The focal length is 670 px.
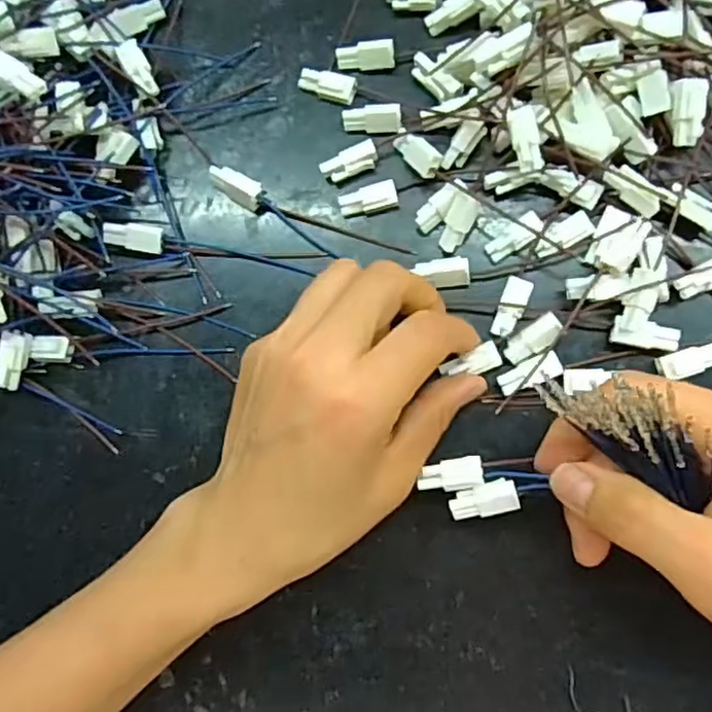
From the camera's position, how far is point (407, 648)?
271mm

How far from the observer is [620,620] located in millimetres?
262

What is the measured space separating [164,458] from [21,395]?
70mm

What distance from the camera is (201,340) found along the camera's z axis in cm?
29.4

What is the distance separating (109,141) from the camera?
0.936ft

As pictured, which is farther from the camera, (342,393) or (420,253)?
(420,253)

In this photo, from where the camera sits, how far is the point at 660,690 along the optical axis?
0.260 metres

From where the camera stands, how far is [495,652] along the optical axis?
267 mm

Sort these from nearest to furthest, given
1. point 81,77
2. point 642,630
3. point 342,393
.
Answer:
1. point 342,393
2. point 642,630
3. point 81,77

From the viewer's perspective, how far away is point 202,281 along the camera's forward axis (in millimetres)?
292

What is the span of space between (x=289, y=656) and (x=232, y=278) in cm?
15.9

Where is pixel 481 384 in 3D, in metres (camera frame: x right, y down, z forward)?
(0.049, 0.011, 0.265)

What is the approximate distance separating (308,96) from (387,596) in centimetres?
21.8

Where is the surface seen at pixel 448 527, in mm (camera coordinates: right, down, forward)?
(37, 69, 273)

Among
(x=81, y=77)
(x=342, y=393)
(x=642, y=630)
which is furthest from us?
(x=81, y=77)

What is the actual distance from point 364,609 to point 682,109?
0.236m

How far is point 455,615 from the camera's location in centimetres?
27.0

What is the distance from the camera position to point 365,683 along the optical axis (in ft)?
0.892

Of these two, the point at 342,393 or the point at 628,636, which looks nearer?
the point at 342,393

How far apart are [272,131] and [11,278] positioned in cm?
12.6

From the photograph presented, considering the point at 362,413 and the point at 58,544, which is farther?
the point at 58,544

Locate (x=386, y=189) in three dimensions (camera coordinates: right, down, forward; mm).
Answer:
(13, -71, 283)

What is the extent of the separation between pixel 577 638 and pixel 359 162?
21.2cm
